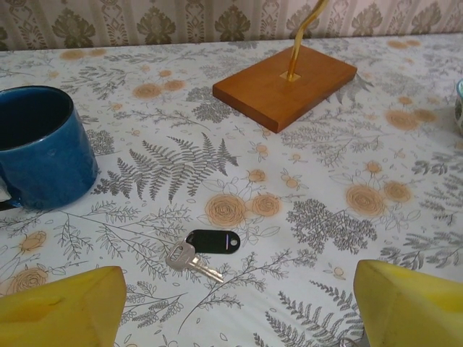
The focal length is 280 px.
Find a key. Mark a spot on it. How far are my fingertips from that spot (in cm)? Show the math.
Where the fingertips would meet: pixel (239, 277), depth ≈ 9.4 cm
Key: pixel (187, 259), depth ≈ 24.1 cm
Ahead = object depth - fingertip depth = 24.1 - 9.4 = 14.7 cm
Right of the fingertips ≈ -4.2 cm
Down from the fingertips ≈ 3.9 cm
Straight-line distance = √(ahead² + right² + down²) = √(14.7² + (-4.2)² + 3.9²) = 15.8 cm
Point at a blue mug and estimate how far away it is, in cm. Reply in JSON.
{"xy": [48, 166], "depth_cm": 23.2}
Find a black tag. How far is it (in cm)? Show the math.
Pixel: (206, 241)
Opposite edges: (185, 240), (239, 242)
Apparent size = √((239 - 185)² + (242 - 240)²) = 54 px
Real size ≈ 4.9 cm
Depth = focal length × real size / apparent size = 280 × 4.9 / 54 = 25.4 cm
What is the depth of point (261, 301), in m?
0.224
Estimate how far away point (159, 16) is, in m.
0.499
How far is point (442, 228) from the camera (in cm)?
27.6
